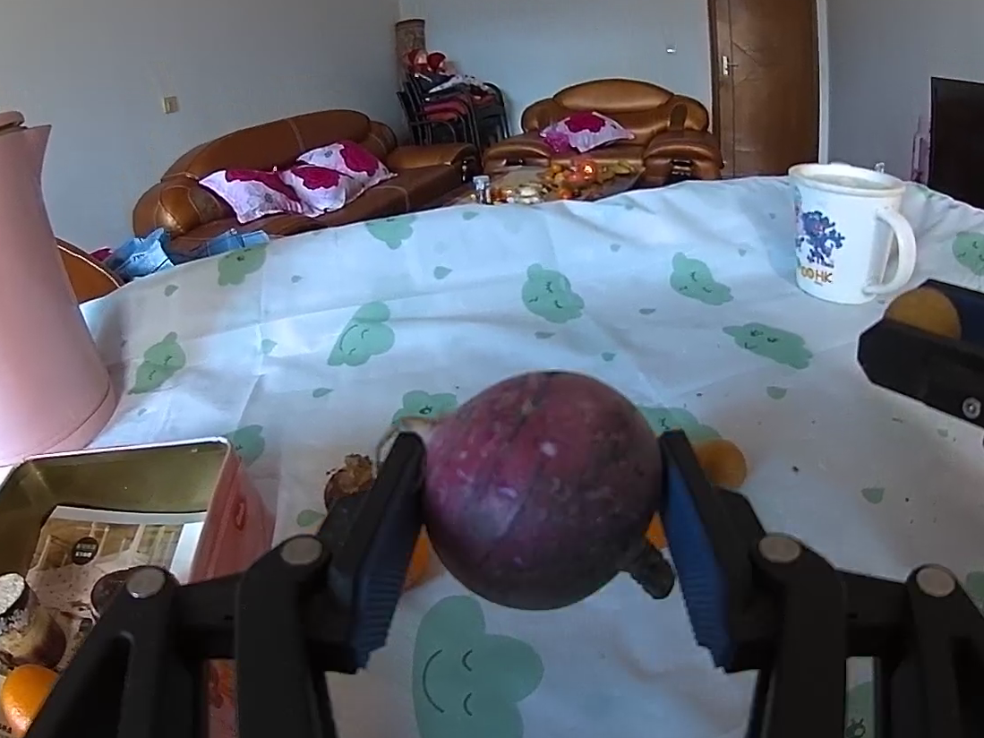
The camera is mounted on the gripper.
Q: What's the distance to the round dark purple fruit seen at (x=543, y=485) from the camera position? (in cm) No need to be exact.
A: roughly 9 cm
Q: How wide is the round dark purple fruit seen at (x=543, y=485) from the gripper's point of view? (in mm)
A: roughly 46 mm
